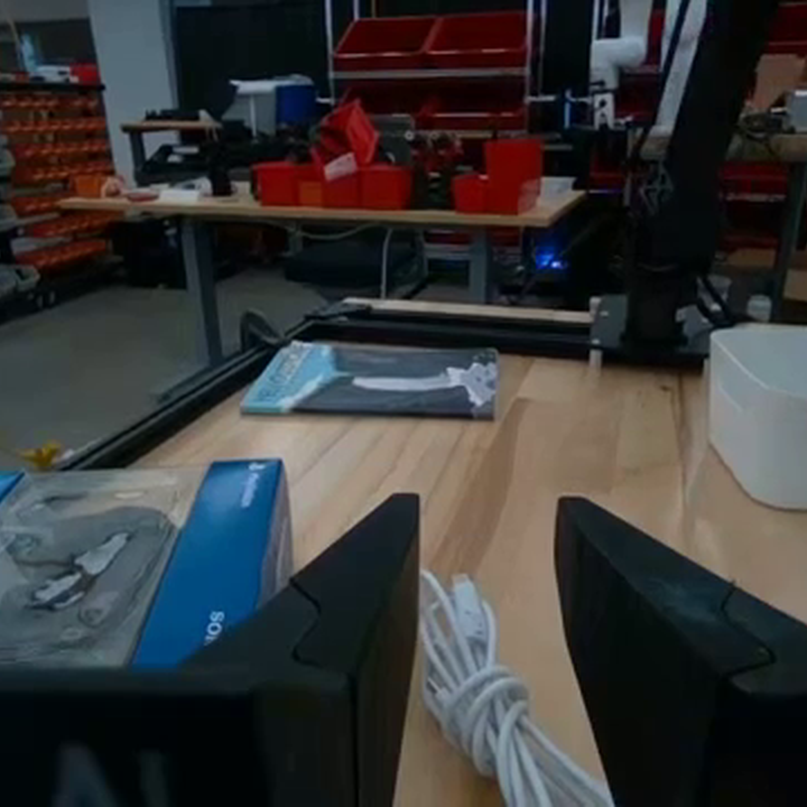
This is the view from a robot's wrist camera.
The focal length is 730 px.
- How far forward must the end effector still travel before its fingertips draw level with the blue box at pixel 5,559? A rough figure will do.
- 7 in.
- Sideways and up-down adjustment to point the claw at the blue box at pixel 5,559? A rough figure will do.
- 8 in to the left, then 4 in down.
